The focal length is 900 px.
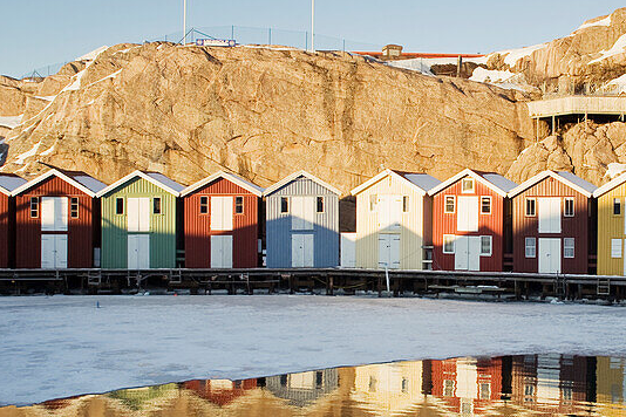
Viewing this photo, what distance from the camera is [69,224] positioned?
54.7 m

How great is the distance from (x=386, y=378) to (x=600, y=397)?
6.23 m

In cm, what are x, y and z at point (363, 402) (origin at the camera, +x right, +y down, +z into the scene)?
(130, 490, 2273)

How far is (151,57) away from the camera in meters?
81.8

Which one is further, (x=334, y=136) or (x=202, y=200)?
(x=334, y=136)

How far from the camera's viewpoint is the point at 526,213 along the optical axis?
5058 cm

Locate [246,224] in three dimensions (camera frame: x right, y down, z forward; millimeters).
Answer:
(-3826, 937, 54217)

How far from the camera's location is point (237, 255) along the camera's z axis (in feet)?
178

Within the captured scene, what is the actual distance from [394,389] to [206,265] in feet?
102

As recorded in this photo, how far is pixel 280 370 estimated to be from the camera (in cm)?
2706

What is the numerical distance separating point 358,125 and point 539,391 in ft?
188

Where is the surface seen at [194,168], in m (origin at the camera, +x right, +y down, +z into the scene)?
(-9.92, -3.43, 78.41)

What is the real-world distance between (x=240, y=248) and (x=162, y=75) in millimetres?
31248

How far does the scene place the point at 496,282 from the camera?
50291mm

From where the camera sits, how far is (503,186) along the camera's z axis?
51749 mm

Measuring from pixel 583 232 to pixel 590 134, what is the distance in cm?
2345

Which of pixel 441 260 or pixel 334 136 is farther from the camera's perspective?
pixel 334 136

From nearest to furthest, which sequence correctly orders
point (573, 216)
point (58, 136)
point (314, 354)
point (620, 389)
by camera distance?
point (620, 389) < point (314, 354) < point (573, 216) < point (58, 136)

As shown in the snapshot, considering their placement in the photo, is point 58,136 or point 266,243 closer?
point 266,243

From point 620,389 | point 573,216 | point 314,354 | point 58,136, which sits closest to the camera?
point 620,389

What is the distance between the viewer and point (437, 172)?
78.2 meters

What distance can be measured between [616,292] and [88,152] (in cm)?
4662

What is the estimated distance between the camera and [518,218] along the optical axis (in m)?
50.9
